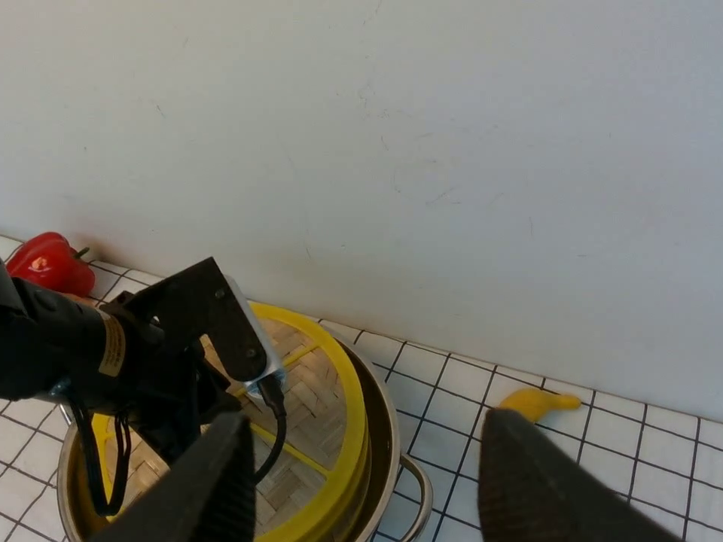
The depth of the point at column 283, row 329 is 23.9 inches.
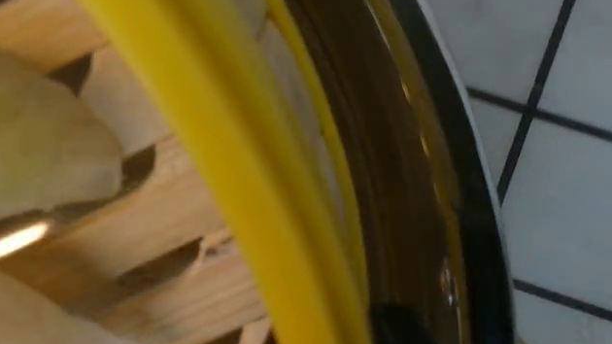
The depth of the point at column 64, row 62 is 3.8 inches.
